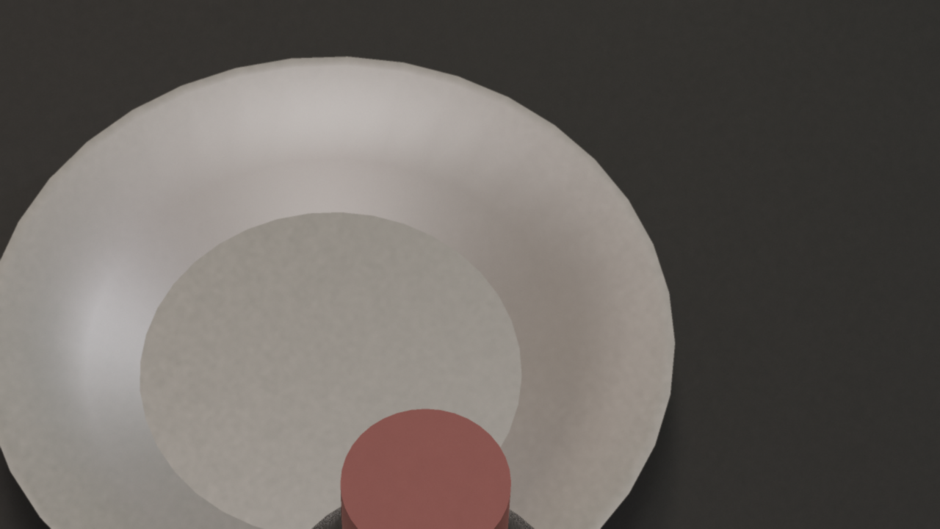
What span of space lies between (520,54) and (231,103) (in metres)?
0.08

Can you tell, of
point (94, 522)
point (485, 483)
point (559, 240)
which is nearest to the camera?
point (485, 483)

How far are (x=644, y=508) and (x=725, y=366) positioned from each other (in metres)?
0.05

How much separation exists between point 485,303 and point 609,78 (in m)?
0.08

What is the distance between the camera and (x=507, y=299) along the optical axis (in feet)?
2.38

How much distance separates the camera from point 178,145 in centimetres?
73.6

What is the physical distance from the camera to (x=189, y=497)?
0.69 m

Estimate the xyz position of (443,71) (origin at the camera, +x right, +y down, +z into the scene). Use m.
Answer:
(-0.007, -0.052, 0.772)

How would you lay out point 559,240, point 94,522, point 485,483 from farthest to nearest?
point 559,240
point 94,522
point 485,483

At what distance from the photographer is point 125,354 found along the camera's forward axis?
0.71 m

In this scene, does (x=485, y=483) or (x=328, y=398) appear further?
(x=328, y=398)

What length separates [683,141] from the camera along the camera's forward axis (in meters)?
0.76

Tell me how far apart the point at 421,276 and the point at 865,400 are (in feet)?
0.38

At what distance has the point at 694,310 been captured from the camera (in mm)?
731

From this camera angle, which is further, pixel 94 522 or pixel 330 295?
pixel 330 295

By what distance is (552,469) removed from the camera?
2.268ft

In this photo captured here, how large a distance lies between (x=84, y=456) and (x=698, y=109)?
0.635 ft

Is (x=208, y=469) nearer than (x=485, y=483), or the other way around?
(x=485, y=483)

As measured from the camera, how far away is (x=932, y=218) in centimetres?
74.9

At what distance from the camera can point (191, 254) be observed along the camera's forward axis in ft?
2.40

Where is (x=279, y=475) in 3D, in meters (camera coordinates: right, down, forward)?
(-0.046, 0.051, 0.697)

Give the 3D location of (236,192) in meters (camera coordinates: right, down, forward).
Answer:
(-0.060, -0.018, 0.738)

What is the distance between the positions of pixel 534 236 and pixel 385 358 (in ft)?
0.16
